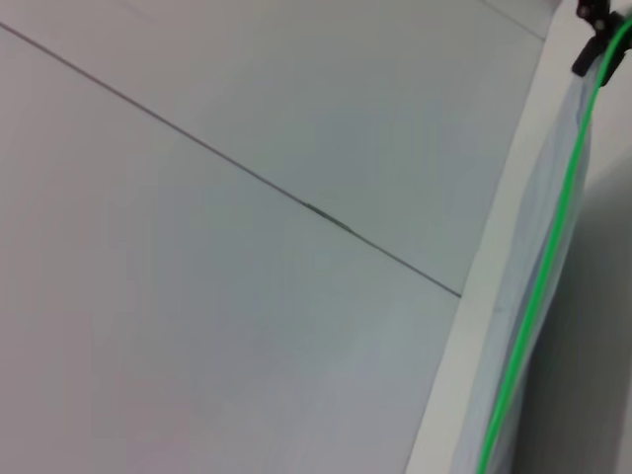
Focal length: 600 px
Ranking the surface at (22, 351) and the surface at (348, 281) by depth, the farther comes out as the surface at (348, 281).
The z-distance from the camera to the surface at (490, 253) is 56 cm.
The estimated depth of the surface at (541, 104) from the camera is 63 cm.
